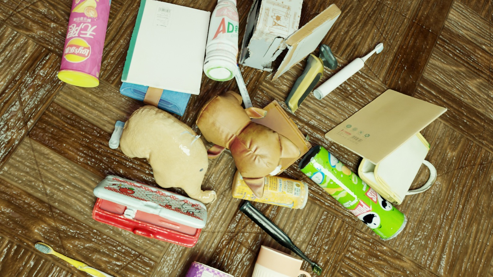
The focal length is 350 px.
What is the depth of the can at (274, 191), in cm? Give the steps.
Opposite edges: (232, 183), (308, 197)
Physical span across the line of sight ~ 15.4 cm
Apparent span = sqrt((308 - 232)**2 + (197 - 183)**2) = 77 px
Depth = focal length * physical span / apparent span = 350 * 15.4 / 77 = 70.0 cm
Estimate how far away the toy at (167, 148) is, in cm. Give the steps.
Opposite edges: (129, 117), (217, 196)
Physical span across the line of sight ~ 22.1 cm
Apparent span = sqrt((217 - 129)**2 + (196 - 117)**2) = 118 px
Depth = focal length * physical span / apparent span = 350 * 22.1 / 118 = 65.6 cm
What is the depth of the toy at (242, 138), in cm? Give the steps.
Opposite edges: (205, 104), (275, 169)
Physical span across the line of sight ~ 18.2 cm
Apparent span = sqrt((275 - 205)**2 + (169 - 104)**2) = 96 px
Depth = focal length * physical span / apparent span = 350 * 18.2 / 96 = 66.4 cm
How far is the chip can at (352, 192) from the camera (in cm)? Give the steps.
Opposite edges: (306, 153), (400, 232)
Physical span across the line of sight ~ 25.7 cm
Apparent span = sqrt((400 - 306)**2 + (232 - 153)**2) = 123 px
Depth = focal length * physical span / apparent span = 350 * 25.7 / 123 = 73.1 cm
